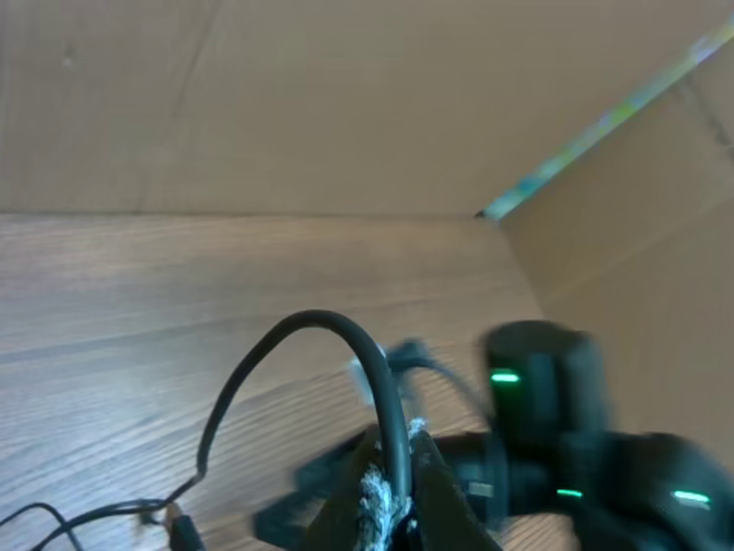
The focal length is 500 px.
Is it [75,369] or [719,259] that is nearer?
[75,369]

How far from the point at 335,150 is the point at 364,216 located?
0.688ft

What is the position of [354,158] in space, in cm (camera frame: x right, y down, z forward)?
(-1.7, -16.8, 71.8)

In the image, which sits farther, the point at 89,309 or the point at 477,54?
the point at 477,54

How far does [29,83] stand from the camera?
1.475 feet

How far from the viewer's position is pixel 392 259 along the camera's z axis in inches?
34.02

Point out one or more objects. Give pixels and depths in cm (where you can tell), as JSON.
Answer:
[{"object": "cardboard wall", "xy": [681, 230], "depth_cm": 81.5}, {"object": "cable", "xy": [402, 444]}]

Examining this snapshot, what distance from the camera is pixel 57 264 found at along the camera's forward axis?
57.2cm

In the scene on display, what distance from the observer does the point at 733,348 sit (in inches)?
29.99

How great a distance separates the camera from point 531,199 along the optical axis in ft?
3.446

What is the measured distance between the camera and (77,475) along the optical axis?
1.593 feet

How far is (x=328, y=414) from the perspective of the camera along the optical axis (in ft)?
2.145

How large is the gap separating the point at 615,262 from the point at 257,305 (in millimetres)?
664

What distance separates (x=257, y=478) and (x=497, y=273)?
2.089 feet

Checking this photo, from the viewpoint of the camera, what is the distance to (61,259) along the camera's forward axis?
578 mm

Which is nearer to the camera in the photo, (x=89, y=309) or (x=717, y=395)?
(x=89, y=309)

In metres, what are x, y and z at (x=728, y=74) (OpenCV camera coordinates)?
(0.580, -0.323, 0.747)

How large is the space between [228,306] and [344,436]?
0.740ft
